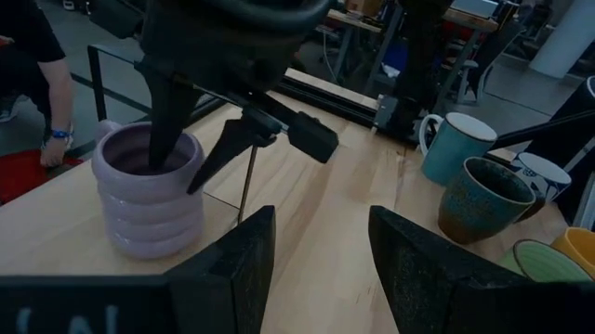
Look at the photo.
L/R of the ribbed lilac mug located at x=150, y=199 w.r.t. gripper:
left
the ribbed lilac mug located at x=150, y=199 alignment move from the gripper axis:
12 cm left / 4 cm down
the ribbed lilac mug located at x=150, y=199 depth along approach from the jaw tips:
11 cm
